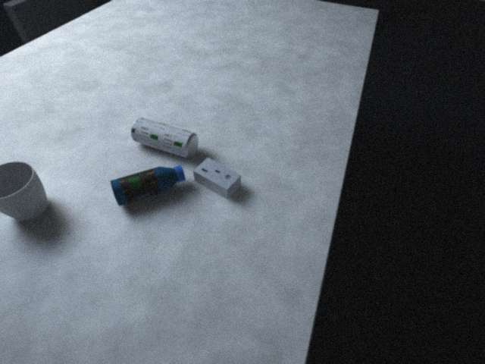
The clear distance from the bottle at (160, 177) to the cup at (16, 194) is 11.0 cm.
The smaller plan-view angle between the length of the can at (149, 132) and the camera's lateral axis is 22 deg.
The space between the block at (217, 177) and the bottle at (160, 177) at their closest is 1.8 cm.
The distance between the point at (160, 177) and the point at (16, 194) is 21.4 cm.
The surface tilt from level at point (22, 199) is 86 deg.
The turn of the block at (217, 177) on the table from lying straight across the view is 34 deg.
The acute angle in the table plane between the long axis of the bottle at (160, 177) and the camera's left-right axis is 25 deg.
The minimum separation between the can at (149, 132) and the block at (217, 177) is 4.1 cm.
